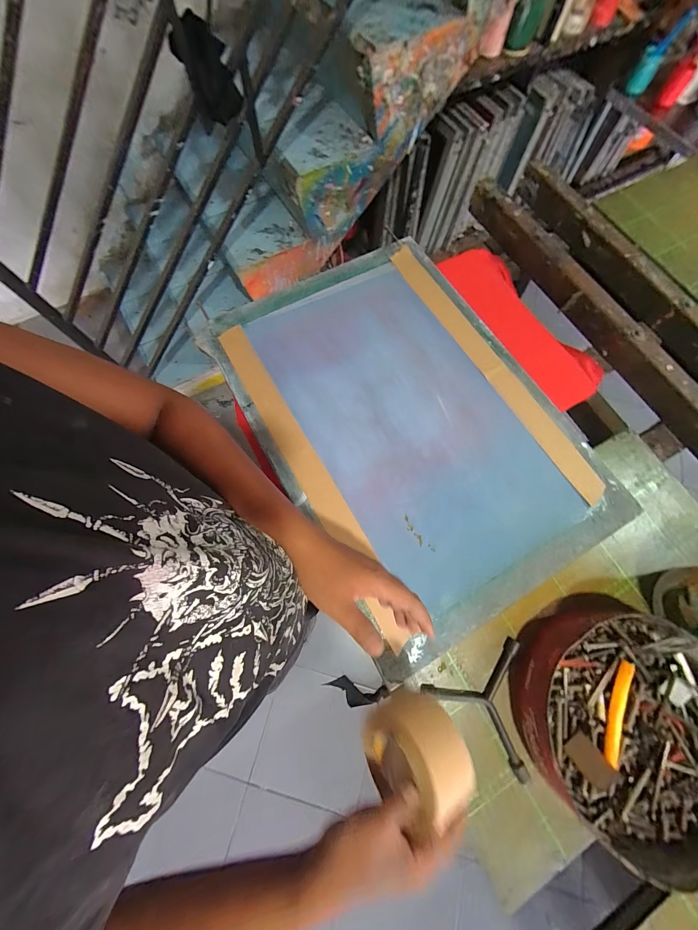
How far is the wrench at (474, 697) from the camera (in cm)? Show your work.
Edges: (516, 639), (516, 777)
Actual size across the view ≈ 19.0 cm
Size in the image = 777 - 639 = 138 px
Focal length ≈ 310 px
Depth = focal length × actual size / size in the image = 310 × 19.0 / 138 = 42.7 cm
